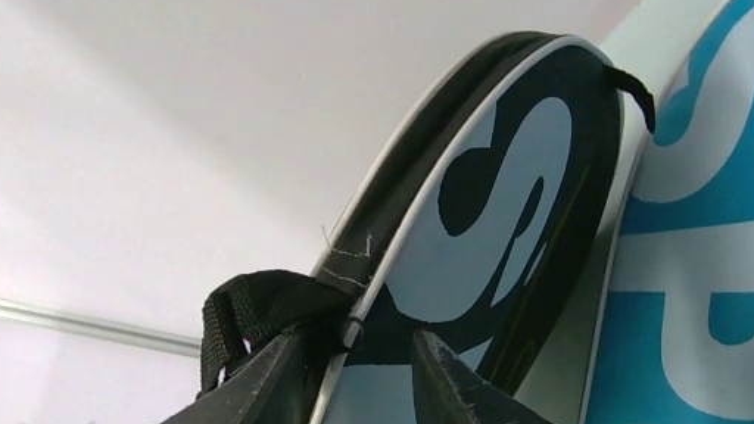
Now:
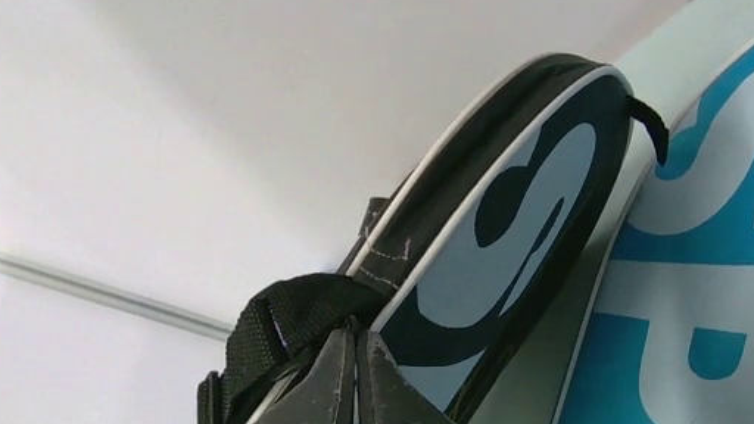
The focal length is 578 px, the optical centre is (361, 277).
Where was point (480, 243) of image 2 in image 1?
[451, 232]
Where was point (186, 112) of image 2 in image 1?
[201, 152]
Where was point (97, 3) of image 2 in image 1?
[104, 61]
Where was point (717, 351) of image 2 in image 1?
[736, 314]
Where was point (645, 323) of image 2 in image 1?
[661, 295]
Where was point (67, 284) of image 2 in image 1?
[118, 334]
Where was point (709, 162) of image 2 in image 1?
[705, 121]
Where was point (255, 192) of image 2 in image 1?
[279, 220]
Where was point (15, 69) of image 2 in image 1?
[41, 135]
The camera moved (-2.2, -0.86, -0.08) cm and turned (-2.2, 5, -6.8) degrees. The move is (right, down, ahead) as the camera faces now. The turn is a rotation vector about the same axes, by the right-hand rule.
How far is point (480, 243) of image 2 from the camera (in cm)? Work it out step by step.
Same point in image 1: (451, 232)
Lens distortion: small
Corrected for the turn = (451, 232) rotated by (2.2, -5, 6.8) degrees = (406, 218)
Parallax in x = 406 − 480 = -74 px
Pixels from centre = 406 − 361 = 45 px
Depth = (focal length × move right − pixels from centre × move ahead) ÷ parallax = (578 × (-2.2) − 45 × (-0.08)) ÷ (-74) = (-1271.6 − (-3.6)) ÷ (-74) = -1268 ÷ (-74) = 17.1 cm
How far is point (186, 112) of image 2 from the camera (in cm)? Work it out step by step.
Same point in image 1: (201, 152)
Lens distortion: small
Corrected for the turn = (201, 152) rotated by (2.2, -5, 6.8) degrees = (162, 103)
Parallax in x = 162 − 186 = -24 px
Pixels from centre = 162 − 361 = -199 px
Depth = (focal length × move right − pixels from centre × move ahead) ÷ parallax = (578 × (-2.2) − (-199) × (-0.08)) ÷ (-24) = (-1271.6 − 15.92) ÷ (-24) = -1287.52 ÷ (-24) = 53.6 cm
